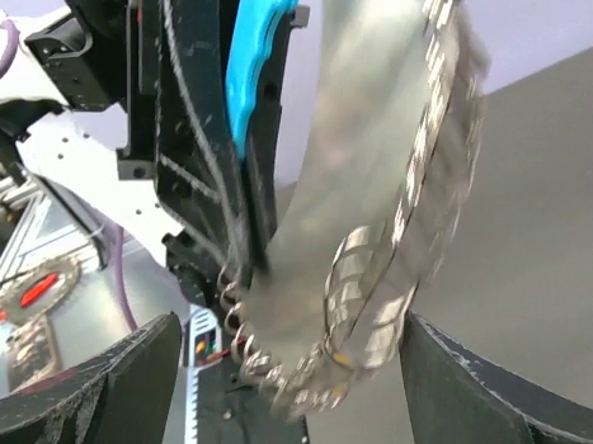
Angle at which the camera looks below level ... 35°
